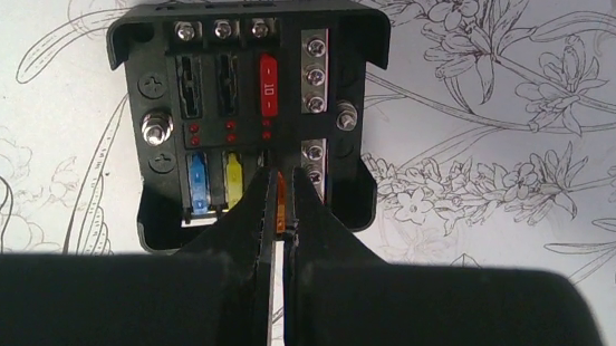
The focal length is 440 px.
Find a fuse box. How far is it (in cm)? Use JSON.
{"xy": [246, 86], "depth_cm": 14.8}
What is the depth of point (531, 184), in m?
0.222
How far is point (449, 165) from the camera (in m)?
0.208
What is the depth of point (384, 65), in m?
0.147
